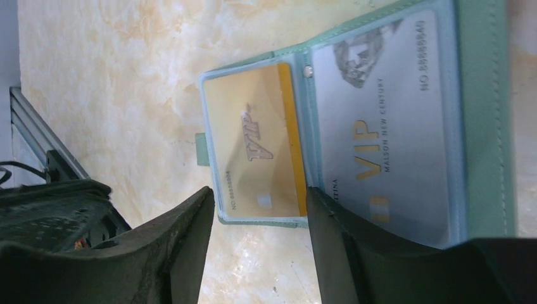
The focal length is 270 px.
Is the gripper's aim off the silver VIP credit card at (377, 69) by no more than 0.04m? No
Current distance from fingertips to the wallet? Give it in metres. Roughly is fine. 0.07
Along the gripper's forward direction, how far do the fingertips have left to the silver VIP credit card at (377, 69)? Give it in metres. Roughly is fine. 0.02
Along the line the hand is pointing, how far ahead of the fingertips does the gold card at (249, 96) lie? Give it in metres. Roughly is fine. 0.04
